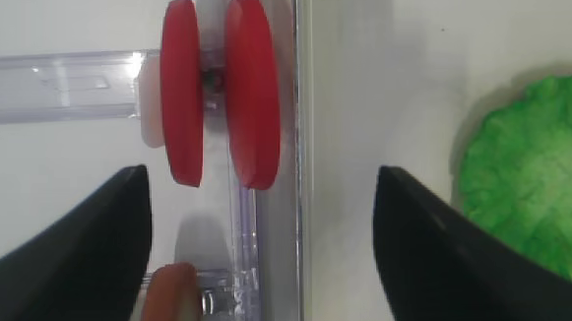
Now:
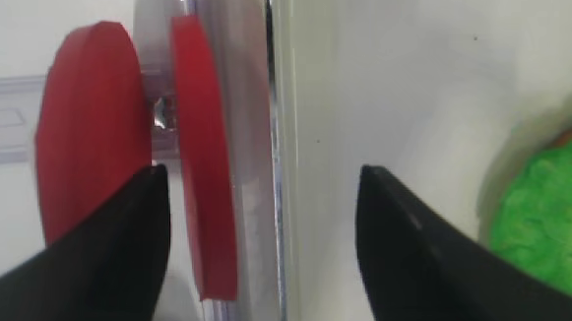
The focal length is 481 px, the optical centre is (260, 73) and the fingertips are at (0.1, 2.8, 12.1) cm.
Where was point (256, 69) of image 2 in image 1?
[283, 53]
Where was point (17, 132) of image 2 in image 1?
[105, 94]
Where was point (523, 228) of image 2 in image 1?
[483, 174]
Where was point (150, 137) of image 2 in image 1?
[202, 99]
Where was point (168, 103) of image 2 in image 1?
[217, 73]
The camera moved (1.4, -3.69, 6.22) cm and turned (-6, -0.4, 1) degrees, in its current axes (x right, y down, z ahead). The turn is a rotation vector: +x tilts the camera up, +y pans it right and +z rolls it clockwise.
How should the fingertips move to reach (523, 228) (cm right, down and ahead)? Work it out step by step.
Same point in image 1: (483, 174)
Lens distortion: small
Corrected for the turn = (483, 174) rotated by (6, 0.4, -1) degrees = (485, 119)
Shift in y = 119 − 228 = -109 px
Pixels from centre = 119 − 73 = 46 px
Depth = (focal length × move down − pixels from centre × move ahead) ÷ shift = (481 × (-3.69) − 46 × 6.22) ÷ (-109) = (-1774.89 − 286.12) ÷ (-109) = -2061.01 ÷ (-109) = 18.9 cm
Right of the camera ≈ 10.2 cm
Down from the camera ≈ 6.0 cm
Offset = (right, down, depth) − fingertips = (10.2, 6.0, 18.9) − (0.1, 2.8, 12.1) = (10.1, 3.2, 6.8) cm
Between the fingers? no
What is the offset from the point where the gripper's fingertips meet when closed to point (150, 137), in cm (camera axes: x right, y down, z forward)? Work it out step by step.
Same point in image 1: (202, 99)
Lens distortion: small
Corrected for the turn = (202, 99) rotated by (6, 0.4, -1) degrees = (205, 50)
Shift in y = 50 − 137 = -87 px
Pixels from centre = 50 − 73 = -23 px
Depth = (focal length × move down − pixels from centre × move ahead) ÷ shift = (481 × (-3.69) − (-23) × 6.22) ÷ (-87) = (-1774.89 − (-143.06)) ÷ (-87) = -1631.83 ÷ (-87) = 18.8 cm
Right of the camera = (x − centre x) × depth ÷ focal length = (150 − 260) × 18.8 ÷ 481 = -4.3 cm
Down from the camera = (y − centre y) × depth ÷ focal length = (137 − 73) × 18.8 ÷ 481 = 2.5 cm
Offset = (right, down, depth) − fingertips = (-4.3, 2.5, 18.8) − (0.1, 2.8, 12.1) = (-4.4, -0.3, 6.7) cm
Between the fingers? no
